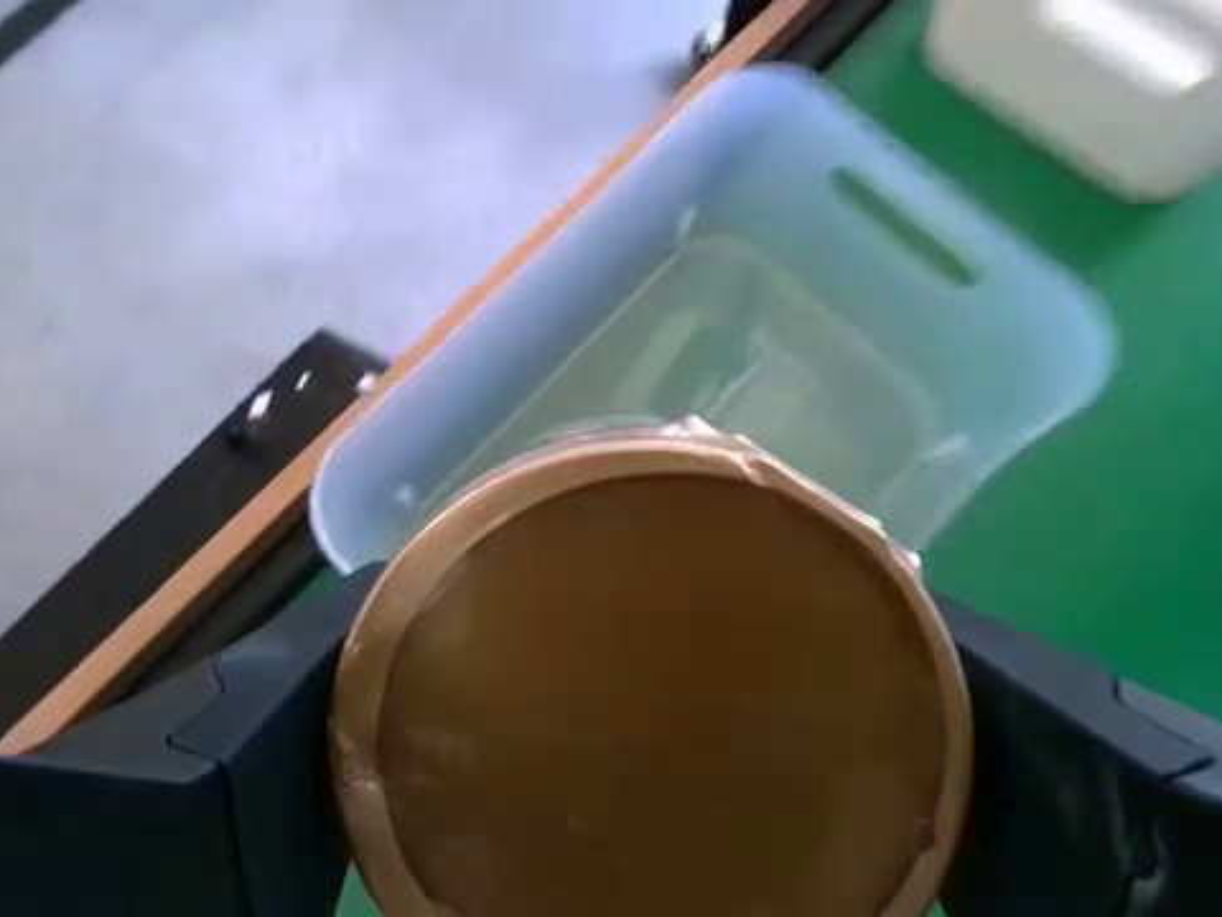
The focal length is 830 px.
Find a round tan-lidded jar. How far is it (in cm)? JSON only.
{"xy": [655, 727], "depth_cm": 8.5}
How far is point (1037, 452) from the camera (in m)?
0.297
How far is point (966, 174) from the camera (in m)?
0.322
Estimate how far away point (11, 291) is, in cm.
123.8
